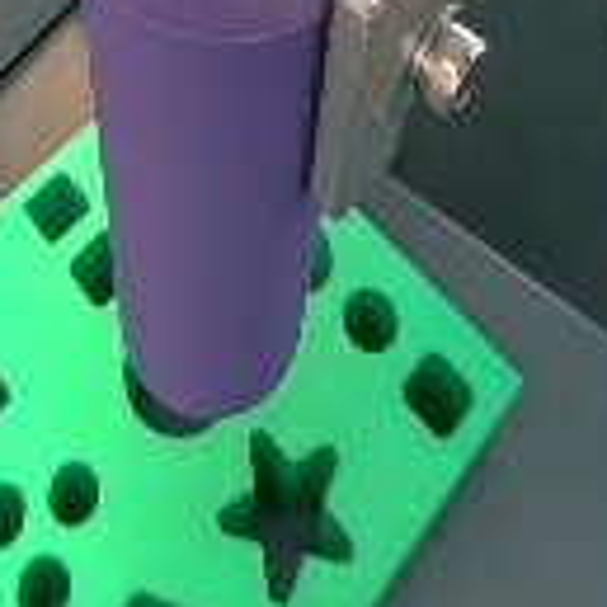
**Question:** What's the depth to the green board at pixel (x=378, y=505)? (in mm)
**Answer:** 325 mm or so.

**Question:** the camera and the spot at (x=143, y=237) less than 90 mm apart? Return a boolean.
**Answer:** False

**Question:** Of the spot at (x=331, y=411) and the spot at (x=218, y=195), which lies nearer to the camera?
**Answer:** The spot at (x=218, y=195).

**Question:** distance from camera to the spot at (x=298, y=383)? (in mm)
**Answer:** That's 342 mm.

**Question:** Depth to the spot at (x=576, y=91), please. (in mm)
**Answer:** I'd say 376 mm.

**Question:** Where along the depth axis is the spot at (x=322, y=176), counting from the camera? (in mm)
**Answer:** Close to 137 mm.

